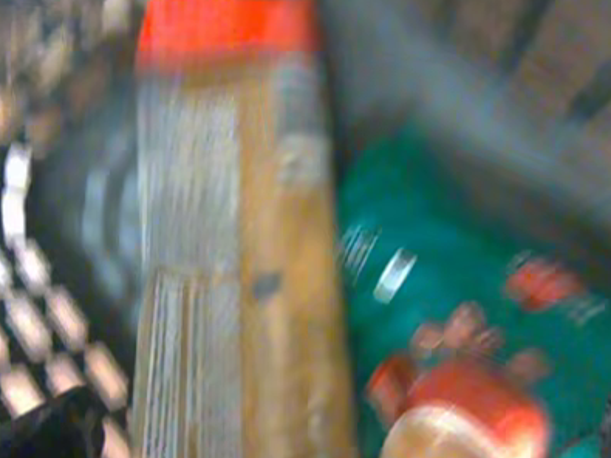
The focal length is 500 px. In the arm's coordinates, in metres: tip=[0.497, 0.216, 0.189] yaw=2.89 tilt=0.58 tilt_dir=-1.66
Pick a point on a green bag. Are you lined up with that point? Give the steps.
Green bag: at (427, 262)
Spot straight below the gripper: (380, 358)
Gap right in the picture: about 0.018 m
Gap up in the picture: about 0.037 m
Picture right, in the arm's axes = (cos(yaw), sin(yaw)) = (cos(2.89), sin(2.89)) = (-0.969, 0.249)
Picture up, in the arm's axes = (-sin(yaw), cos(yaw)) = (-0.249, -0.969)
Move = gap right * picture right + gap up * picture up = 0.018 * (-0.969, 0.249) + 0.037 * (-0.249, -0.969) = (-0.027, -0.031) m
Target = tip + move = (0.497, 0.216) + (-0.027, -0.031) = (0.470, 0.185) m
Length of the move = sqrt((-0.027)^2 + (-0.031)^2) = 0.041 m
Lined up (within 0.02 m)? 0.041 >= 0.02, so no
